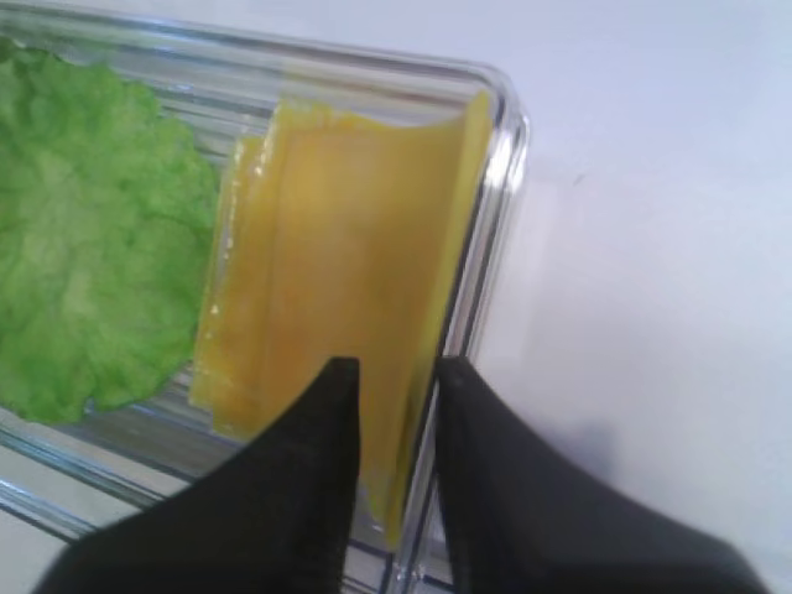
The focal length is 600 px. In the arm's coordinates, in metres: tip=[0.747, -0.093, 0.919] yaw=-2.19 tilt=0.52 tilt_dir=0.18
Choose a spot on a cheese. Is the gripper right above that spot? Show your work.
Cheese: pixel (333, 271)
Spot straight below the gripper: (485, 353)
Offset right in the image ≈ -0.031 m
Offset up in the image ≈ 0.026 m
Image right, in the arm's axes = (cos(yaw), sin(yaw)) = (cos(-2.19), sin(-2.19)) = (-0.580, -0.814)
Image up, in the arm's axes = (-sin(yaw), cos(yaw)) = (0.814, -0.580)
Move = offset right × image right + offset up × image up = -0.031 × (-0.580, -0.814) + 0.026 × (0.814, -0.580) = (0.039, 0.010) m
Goal = tip + move = (0.747, -0.093) + (0.039, 0.010) = (0.786, -0.083) m
Length of the move = √(0.039² + 0.010²) = 0.040 m
Lined up (within 0.02 m)? 0.040 ≥ 0.02, so no
